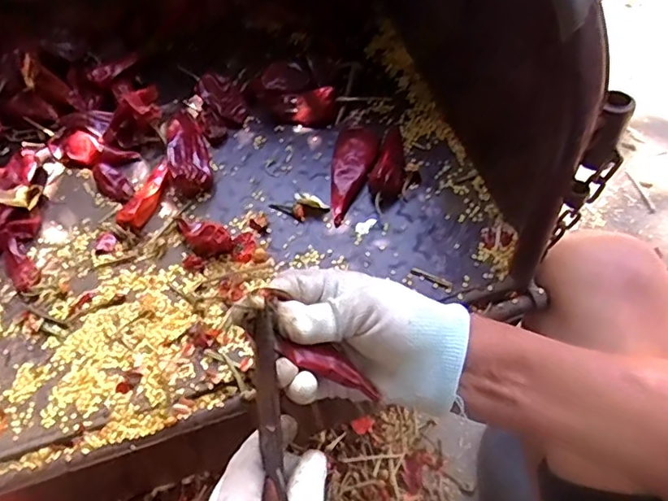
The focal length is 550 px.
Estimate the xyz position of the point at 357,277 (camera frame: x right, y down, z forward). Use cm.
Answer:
(1.5, 1.7, 35.4)

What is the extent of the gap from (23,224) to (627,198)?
87.2 cm

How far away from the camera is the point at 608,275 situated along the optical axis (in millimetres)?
389

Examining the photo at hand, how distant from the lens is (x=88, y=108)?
0.528 metres

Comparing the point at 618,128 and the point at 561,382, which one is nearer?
the point at 618,128

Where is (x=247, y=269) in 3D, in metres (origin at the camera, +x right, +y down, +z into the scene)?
(-0.068, 0.015, 0.437)

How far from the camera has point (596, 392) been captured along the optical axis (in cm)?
32.1

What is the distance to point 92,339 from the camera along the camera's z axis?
16.54 inches

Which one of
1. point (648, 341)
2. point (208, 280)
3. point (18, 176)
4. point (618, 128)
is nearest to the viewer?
point (618, 128)

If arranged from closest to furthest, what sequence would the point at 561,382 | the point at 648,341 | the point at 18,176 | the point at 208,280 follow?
the point at 561,382 → the point at 648,341 → the point at 208,280 → the point at 18,176

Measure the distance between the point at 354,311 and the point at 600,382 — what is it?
0.492 ft

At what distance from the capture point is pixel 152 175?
0.490 meters

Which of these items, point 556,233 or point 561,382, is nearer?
point 561,382

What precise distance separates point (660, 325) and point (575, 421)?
0.349 ft

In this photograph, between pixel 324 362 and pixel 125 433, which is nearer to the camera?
pixel 324 362

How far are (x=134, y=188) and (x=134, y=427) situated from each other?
0.216 metres

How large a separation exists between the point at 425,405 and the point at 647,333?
0.557ft

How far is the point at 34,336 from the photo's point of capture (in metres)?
0.426

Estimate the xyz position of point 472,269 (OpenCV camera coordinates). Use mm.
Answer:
(105, 14, 417)

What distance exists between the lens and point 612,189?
0.939m

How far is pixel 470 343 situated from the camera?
0.325 m

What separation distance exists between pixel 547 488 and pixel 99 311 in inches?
14.71

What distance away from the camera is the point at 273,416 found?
0.991ft
